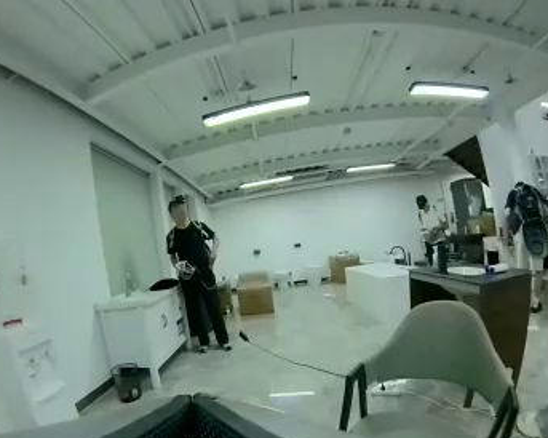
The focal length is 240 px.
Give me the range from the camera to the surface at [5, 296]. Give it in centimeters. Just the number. 66.0
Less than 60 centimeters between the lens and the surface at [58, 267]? No
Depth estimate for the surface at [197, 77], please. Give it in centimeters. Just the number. 233.7
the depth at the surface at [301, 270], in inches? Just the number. 220.7
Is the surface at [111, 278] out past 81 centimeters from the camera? Yes
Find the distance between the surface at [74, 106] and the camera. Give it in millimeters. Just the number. 1795
